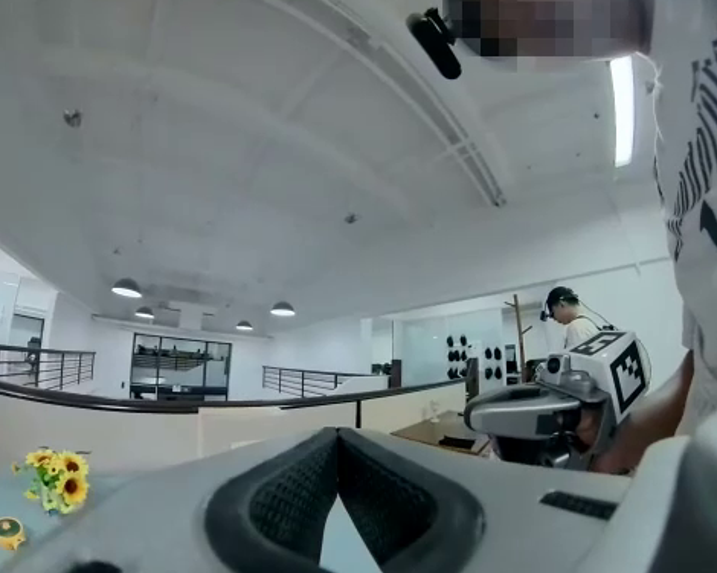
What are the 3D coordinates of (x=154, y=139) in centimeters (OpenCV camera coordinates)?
(-235.6, -187.5, 191.8)

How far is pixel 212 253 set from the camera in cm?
442.0

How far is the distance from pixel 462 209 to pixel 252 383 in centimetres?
739.0

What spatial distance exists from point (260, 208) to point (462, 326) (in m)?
4.746

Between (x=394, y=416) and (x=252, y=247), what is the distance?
13.956ft

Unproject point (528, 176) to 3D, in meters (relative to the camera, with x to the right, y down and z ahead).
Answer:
(2.240, -1.489, 2.590)

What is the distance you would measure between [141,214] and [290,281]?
381.7 centimetres

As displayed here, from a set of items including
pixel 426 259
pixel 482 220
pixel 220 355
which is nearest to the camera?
pixel 482 220

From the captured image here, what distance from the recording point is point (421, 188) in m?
3.219

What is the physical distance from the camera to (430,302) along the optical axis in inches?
140.87

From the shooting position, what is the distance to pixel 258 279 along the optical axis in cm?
574.9

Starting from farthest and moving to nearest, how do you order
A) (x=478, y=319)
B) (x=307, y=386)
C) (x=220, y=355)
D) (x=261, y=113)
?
(x=220, y=355), (x=307, y=386), (x=478, y=319), (x=261, y=113)

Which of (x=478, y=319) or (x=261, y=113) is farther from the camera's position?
(x=478, y=319)

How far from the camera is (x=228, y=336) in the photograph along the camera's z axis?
657.3 cm

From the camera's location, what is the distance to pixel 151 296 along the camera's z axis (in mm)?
4982

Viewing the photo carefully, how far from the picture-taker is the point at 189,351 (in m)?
6.008

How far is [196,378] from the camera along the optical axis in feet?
19.385

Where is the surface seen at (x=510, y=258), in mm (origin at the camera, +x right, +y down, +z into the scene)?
(2033, -412, 2845)

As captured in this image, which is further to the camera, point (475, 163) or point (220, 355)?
point (220, 355)

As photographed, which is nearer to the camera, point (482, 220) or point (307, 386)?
point (482, 220)

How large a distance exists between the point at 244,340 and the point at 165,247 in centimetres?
405.0

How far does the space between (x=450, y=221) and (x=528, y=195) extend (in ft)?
3.998

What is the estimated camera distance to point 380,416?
4.506 feet
